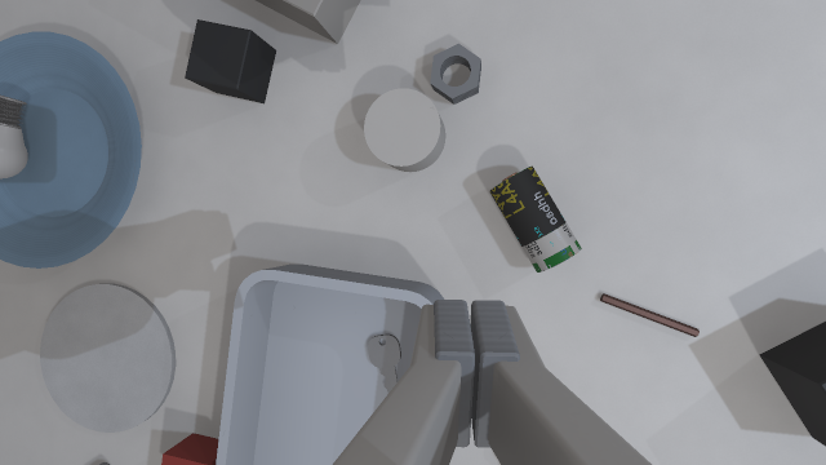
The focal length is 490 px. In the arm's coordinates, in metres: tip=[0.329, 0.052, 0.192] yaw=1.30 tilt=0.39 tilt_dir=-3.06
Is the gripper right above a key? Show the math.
Key: at (385, 357)
Going straight down, the gripper lands at: (483, 271)
Error right in the image ≈ -0.055 m
Error up in the image ≈ -0.049 m
Image right, in the arm's axes = (cos(yaw), sin(yaw)) = (cos(1.30), sin(1.30)) = (0.267, 0.964)
Image up, in the arm's axes = (-sin(yaw), cos(yaw)) = (-0.964, 0.267)
Move = error right · image right + error up · image up = -0.055 · (0.267, 0.964) + (-0.049) · (-0.964, 0.267) = (0.033, -0.066) m
Target = tip + move = (0.329, 0.052) + (0.033, -0.066) = (0.362, -0.014) m
Length of the move = √(0.033² + (-0.066)²) = 0.074 m
Lined up (within 0.02 m)? 0.074 ≥ 0.02, so no
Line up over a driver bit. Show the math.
Driver bit: at (649, 315)
Going straight down, the gripper lands at: (483, 271)
Error right in the image ≈ 0.088 m
Error up in the image ≈ -0.020 m
Image right, in the arm's axes = (cos(yaw), sin(yaw)) = (cos(1.30), sin(1.30)) = (0.267, 0.964)
Image up, in the arm's axes = (-sin(yaw), cos(yaw)) = (-0.964, 0.267)
Move = error right · image right + error up · image up = 0.088 · (0.267, 0.964) + (-0.020) · (-0.964, 0.267) = (0.043, 0.079) m
Target = tip + move = (0.329, 0.052) + (0.043, 0.079) = (0.372, 0.131) m
Length of the move = √(0.043² + 0.079²) = 0.090 m
Lined up to begin with (within 0.02 m)? 0.090 ≥ 0.02, so no
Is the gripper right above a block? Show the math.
Block: at (230, 61)
Going straight down, the gripper lands at: (483, 271)
Error right in the image ≈ -0.135 m
Error up in the image ≈ 0.113 m
Image right, in the arm's axes = (cos(yaw), sin(yaw)) = (cos(1.30), sin(1.30)) = (0.267, 0.964)
Image up, in the arm's axes = (-sin(yaw), cos(yaw)) = (-0.964, 0.267)
Move = error right · image right + error up · image up = -0.135 · (0.267, 0.964) + 0.113 · (-0.964, 0.267) = (-0.145, -0.100) m
Target = tip + move = (0.329, 0.052) + (-0.145, -0.100) = (0.184, -0.048) m
Length of the move = √((-0.145)² + (-0.100)²) = 0.176 m
Lined up (within 0.02 m)? 0.176 ≥ 0.02, so no
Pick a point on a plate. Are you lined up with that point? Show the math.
Plate: at (66, 150)
Going straight down, the gripper lands at: (483, 271)
Error right in the image ≈ -0.265 m
Error up in the image ≈ 0.071 m
Image right, in the arm's axes = (cos(yaw), sin(yaw)) = (cos(1.30), sin(1.30)) = (0.267, 0.964)
Image up, in the arm's axes = (-sin(yaw), cos(yaw)) = (-0.964, 0.267)
Move = error right · image right + error up · image up = -0.265 · (0.267, 0.964) + 0.071 · (-0.964, 0.267) = (-0.139, -0.237) m
Target = tip + move = (0.329, 0.052) + (-0.139, -0.237) = (0.190, -0.185) m
Length of the move = √((-0.139)² + (-0.237)²) = 0.275 m
Lined up (within 0.02 m)? 0.275 ≥ 0.02, so no
